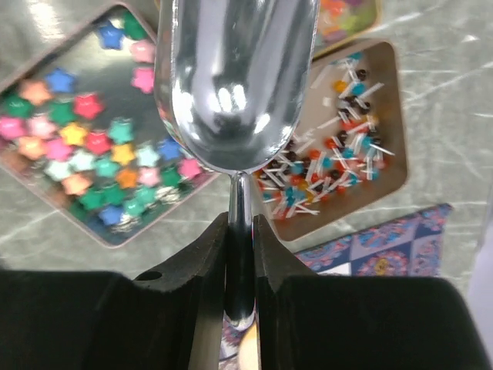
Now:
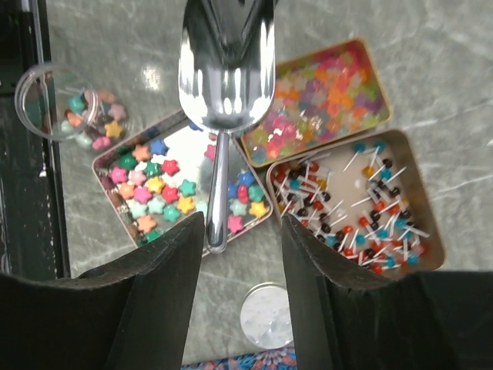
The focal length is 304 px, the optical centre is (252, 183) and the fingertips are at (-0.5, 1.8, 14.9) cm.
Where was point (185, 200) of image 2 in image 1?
[121, 149]
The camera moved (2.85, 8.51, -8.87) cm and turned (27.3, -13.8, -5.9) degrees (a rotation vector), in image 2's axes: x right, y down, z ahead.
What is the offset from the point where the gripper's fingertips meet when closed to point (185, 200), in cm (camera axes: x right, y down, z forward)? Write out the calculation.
Same point in image 1: (121, 149)
Lens distortion: small
Corrected for the turn = (121, 149) rotated by (-27.3, 13.8, 5.9) degrees = (194, 287)
Parallax in y = 287 − 200 = 87 px
Pixels from centre = 287 − 183 = 104 px
Depth = (focal length × move down − pixels from centre × move ahead) / parallax = (304 × 8.51 − 104 × (-8.87)) / 87 = (2587.04 − (-922.48)) / 87 = 3509.52 / 87 = 40.3 cm
Right of the camera = (x − centre x) × depth / focal length = (185 − 252) × 40.3 / 304 = -8.9 cm
Down from the camera = (y − centre y) × depth / focal length = (200 − 183) × 40.3 / 304 = 2.3 cm
Offset = (right, down, depth) − fingertips = (-8.9, 2.3, 40.3) − (-0.5, 1.8, 14.9) = (-8.4, 0.5, 25.4) cm
Between the fingers? no
